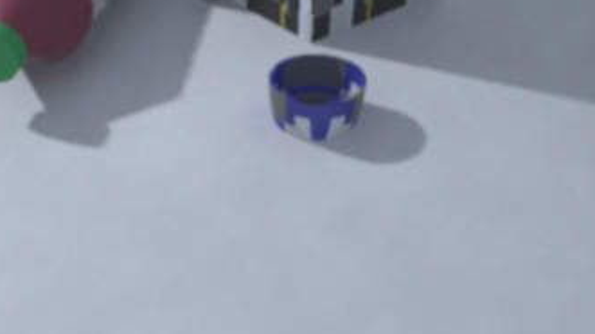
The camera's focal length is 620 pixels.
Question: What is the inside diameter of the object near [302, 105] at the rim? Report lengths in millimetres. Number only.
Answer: 49

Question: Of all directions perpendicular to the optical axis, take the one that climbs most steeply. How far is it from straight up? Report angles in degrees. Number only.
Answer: 38

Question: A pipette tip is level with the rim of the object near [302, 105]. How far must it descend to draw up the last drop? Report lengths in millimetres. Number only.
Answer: 23

